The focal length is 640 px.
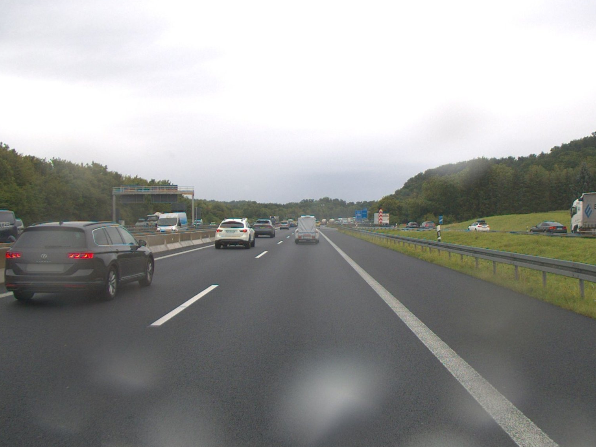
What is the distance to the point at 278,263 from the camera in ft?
77.0

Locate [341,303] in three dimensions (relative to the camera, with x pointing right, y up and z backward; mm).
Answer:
(829, -1440, -12027)

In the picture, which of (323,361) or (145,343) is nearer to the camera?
(323,361)

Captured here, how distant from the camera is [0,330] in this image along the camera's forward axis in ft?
29.8

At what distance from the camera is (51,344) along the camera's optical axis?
26.3ft

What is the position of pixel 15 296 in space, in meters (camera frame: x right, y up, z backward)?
(-4.63, -1.14, -10.66)

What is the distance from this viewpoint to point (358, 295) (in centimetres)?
1338

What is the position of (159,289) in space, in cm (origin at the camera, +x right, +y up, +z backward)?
(-310, -141, -1442)

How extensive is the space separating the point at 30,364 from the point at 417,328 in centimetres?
513

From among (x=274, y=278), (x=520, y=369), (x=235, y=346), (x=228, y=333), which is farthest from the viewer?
(x=274, y=278)

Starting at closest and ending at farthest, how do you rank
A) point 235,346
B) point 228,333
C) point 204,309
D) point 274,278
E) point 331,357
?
point 331,357, point 235,346, point 228,333, point 204,309, point 274,278

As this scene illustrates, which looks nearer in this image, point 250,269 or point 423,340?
point 423,340

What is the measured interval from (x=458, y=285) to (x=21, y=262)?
977 centimetres

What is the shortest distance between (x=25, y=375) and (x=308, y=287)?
9.06 metres

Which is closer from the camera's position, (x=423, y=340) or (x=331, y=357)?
(x=331, y=357)

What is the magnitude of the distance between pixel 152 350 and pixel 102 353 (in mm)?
570

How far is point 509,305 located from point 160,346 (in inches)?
270

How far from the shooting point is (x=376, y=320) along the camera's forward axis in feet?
32.9

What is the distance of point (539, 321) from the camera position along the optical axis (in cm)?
982

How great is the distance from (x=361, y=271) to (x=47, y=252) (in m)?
10.9

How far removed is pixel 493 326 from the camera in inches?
375

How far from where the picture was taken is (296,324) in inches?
378

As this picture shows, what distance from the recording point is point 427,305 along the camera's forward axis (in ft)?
39.3
